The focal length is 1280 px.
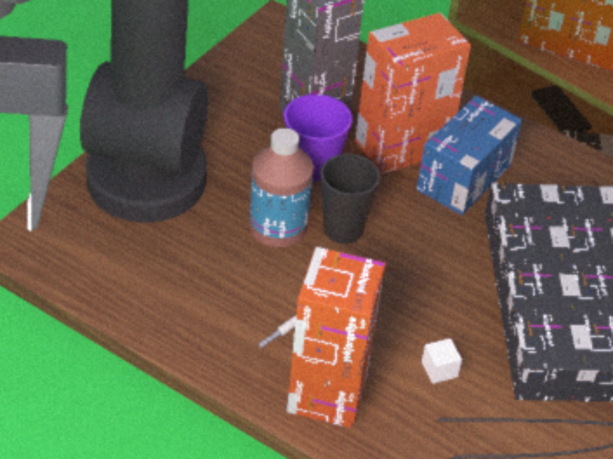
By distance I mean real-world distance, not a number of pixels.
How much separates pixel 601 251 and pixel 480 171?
0.17 m

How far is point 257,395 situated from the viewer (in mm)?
1344

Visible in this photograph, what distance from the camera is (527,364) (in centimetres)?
132.5

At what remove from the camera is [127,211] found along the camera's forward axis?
1484 mm

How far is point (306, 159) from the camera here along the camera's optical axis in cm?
143.5

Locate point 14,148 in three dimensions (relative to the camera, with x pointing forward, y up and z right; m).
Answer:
(2.564, 0.160, -0.577)

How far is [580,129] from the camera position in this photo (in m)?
2.68

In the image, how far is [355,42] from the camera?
1.54 m

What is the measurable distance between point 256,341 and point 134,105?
11.44 inches

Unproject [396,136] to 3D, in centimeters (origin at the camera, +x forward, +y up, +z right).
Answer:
(154.3, 11.2, 10.9)

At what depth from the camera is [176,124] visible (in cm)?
141.3

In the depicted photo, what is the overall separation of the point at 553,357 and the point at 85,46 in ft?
5.65

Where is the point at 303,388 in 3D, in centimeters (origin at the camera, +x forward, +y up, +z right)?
(129.6, -15.9, -0.3)

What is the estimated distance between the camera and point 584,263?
56.19 inches

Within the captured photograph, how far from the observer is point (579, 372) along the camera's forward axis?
52.27 inches
